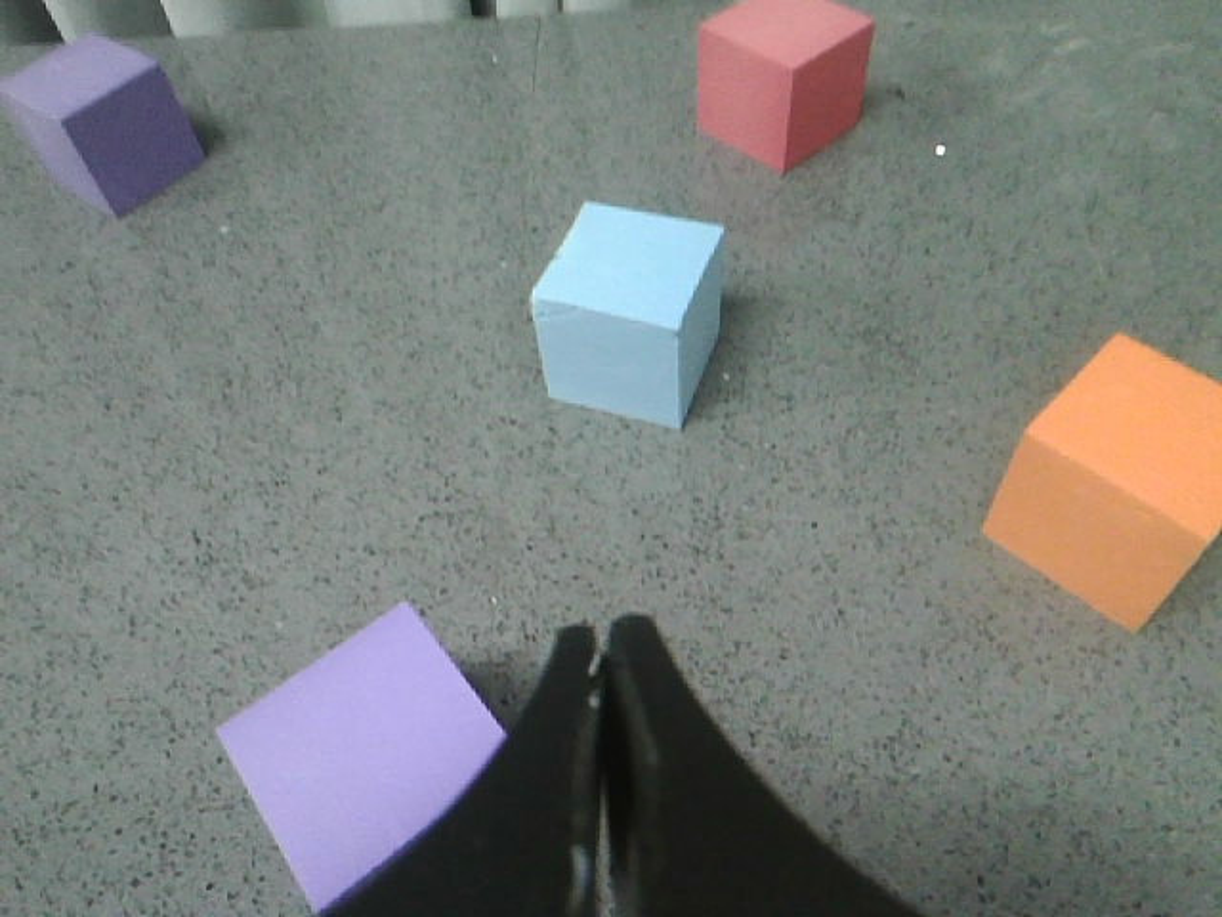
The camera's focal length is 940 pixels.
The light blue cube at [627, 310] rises 5.9 cm from the countertop.
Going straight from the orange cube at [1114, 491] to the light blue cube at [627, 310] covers 17.1 cm.
